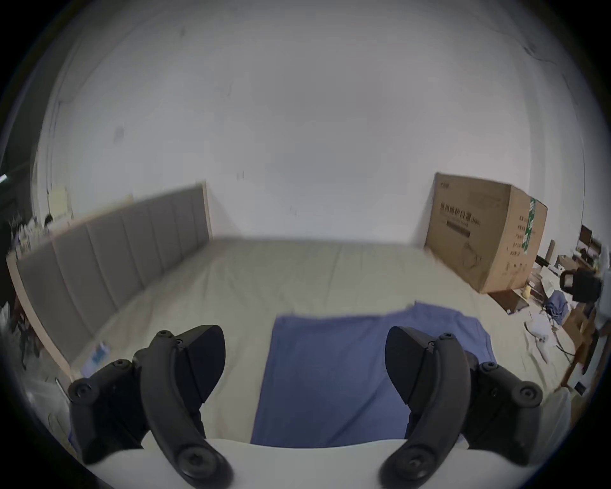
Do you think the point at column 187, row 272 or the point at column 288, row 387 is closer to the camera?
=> The point at column 288, row 387
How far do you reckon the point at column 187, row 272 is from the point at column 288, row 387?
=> 690 millimeters
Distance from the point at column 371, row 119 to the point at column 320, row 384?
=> 1222 millimeters
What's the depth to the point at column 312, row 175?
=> 1008 millimeters
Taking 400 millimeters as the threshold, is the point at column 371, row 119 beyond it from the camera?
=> Yes
